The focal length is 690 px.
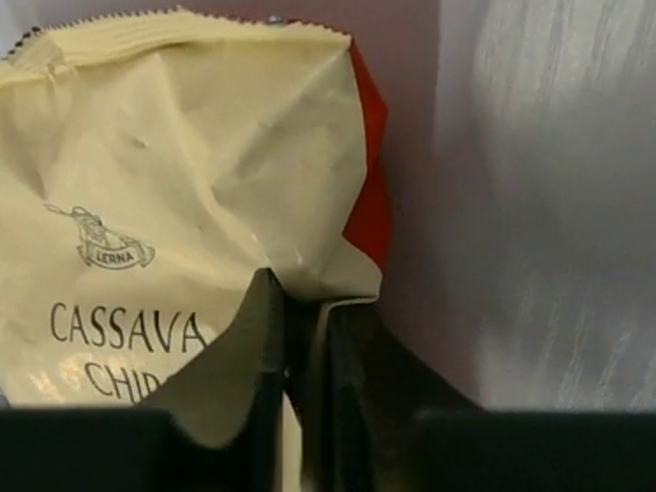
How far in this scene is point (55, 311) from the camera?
0.607 ft

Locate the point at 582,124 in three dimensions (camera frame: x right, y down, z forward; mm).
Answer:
(38, -18, 101)

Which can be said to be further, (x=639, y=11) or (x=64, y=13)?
(x=64, y=13)

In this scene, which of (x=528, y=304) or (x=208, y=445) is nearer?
(x=208, y=445)

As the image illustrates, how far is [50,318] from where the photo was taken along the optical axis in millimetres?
187

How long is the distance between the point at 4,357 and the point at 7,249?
0.115 feet

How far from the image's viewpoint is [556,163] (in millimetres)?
108

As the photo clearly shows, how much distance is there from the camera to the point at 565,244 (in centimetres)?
11.4

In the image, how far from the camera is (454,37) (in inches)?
4.32

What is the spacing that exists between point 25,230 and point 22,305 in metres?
0.02

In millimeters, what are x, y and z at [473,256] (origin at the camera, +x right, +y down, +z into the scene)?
(27, 2, 131)

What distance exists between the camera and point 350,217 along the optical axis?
0.423 feet

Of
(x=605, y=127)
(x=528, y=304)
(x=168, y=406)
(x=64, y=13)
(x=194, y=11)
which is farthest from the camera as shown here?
(x=64, y=13)

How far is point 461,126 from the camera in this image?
11.8 centimetres

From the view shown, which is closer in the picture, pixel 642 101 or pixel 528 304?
pixel 642 101

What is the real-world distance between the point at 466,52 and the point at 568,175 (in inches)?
1.00

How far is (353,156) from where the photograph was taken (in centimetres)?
12.3

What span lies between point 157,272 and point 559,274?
90mm

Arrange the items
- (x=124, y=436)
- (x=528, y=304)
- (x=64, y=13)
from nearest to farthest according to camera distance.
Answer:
1. (x=124, y=436)
2. (x=528, y=304)
3. (x=64, y=13)

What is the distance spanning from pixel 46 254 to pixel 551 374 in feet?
0.42

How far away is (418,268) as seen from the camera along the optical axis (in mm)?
144

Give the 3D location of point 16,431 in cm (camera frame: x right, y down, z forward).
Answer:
(-1.5, 0.9, 3.3)

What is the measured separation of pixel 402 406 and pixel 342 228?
55 millimetres
